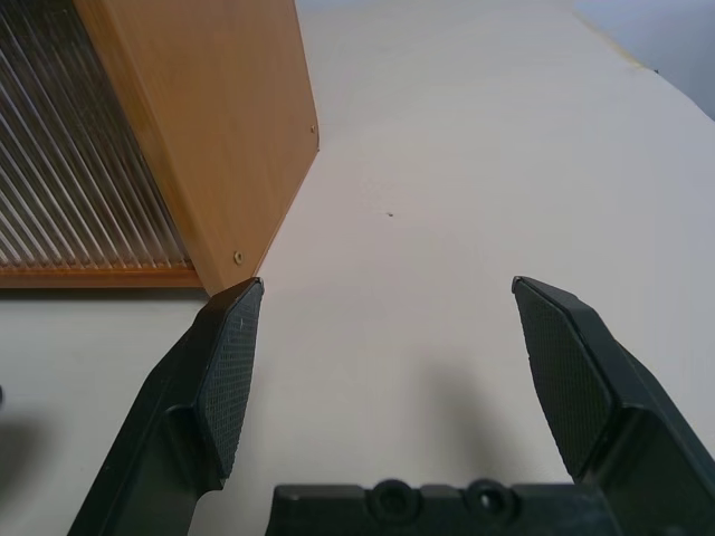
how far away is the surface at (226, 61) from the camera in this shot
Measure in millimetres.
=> 182 mm
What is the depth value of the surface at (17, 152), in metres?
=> 0.165 m
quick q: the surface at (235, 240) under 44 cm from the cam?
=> yes
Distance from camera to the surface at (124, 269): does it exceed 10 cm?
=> yes
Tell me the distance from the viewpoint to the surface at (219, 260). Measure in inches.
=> 7.0 in
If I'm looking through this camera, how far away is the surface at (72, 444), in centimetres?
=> 15.2 cm
